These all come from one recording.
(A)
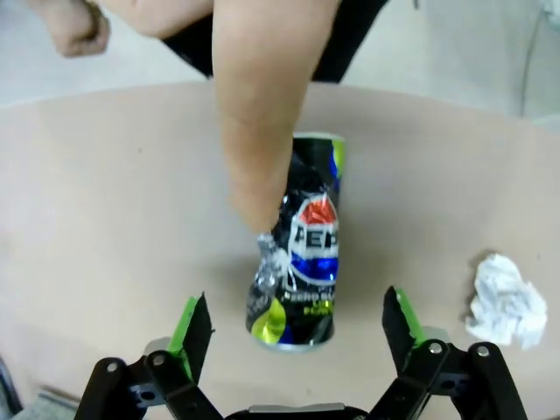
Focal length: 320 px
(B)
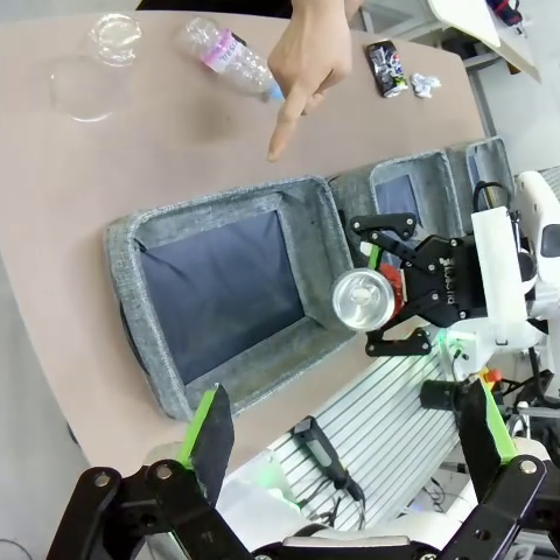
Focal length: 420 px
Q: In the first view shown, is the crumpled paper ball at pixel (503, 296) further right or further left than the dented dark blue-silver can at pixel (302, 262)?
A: right
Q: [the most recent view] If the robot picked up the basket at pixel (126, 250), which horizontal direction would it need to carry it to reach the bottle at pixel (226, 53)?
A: right
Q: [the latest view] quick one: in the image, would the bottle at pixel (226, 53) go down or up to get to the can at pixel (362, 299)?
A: down
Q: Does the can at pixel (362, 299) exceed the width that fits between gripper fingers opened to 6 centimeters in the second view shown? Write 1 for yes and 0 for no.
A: 0
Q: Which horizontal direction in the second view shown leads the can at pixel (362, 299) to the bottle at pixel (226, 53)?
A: left
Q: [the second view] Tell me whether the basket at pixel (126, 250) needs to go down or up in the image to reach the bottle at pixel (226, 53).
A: up
